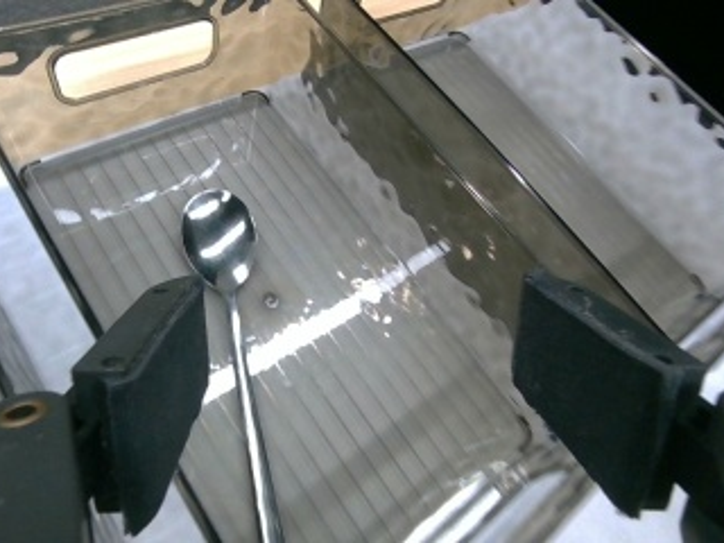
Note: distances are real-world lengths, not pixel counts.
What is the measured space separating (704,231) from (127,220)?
335 millimetres

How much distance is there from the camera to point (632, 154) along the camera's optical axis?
0.330m

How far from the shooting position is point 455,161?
0.224 meters

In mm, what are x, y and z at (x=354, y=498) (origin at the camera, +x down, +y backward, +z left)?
(97, -208, 4)

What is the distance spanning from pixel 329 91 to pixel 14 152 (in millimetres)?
162

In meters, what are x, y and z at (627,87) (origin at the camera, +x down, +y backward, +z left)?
(-0.114, -0.315, -0.163)

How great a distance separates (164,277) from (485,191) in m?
0.155

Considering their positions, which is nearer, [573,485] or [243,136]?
[573,485]

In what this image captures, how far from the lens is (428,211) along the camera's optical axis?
0.816 ft

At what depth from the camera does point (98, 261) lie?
0.738ft

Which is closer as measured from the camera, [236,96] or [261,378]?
[261,378]

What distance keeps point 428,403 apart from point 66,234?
194 millimetres

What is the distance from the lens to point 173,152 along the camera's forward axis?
0.872 feet

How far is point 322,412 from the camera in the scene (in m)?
0.222

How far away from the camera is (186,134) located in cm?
27.4

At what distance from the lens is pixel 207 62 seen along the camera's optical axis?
0.263m

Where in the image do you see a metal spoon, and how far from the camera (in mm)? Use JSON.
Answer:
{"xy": [222, 243], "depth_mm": 236}

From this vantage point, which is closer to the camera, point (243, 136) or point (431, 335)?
point (431, 335)
